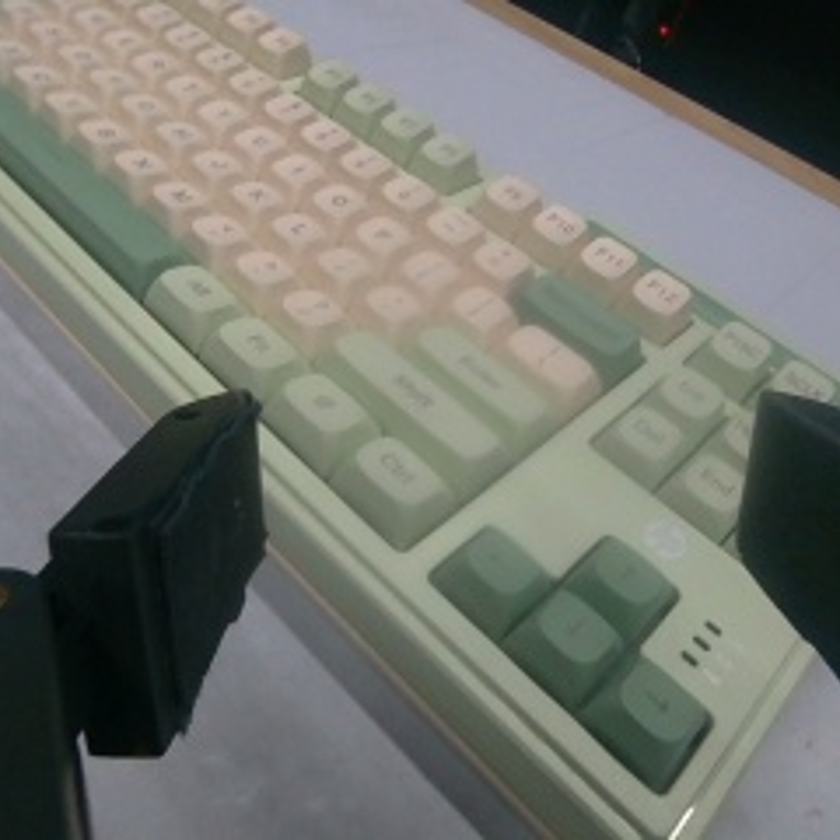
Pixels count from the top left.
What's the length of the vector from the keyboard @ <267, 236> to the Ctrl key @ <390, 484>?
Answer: The distance is about 0.090 m.
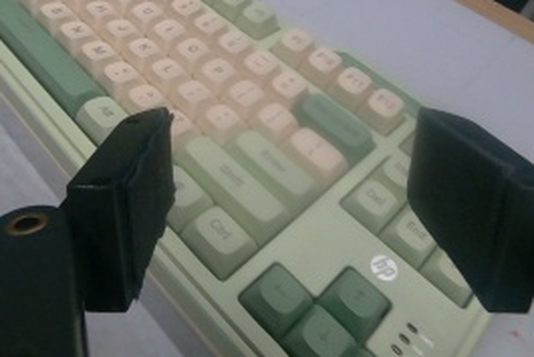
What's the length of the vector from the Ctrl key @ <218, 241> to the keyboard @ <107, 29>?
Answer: The distance is about 0.125 m.
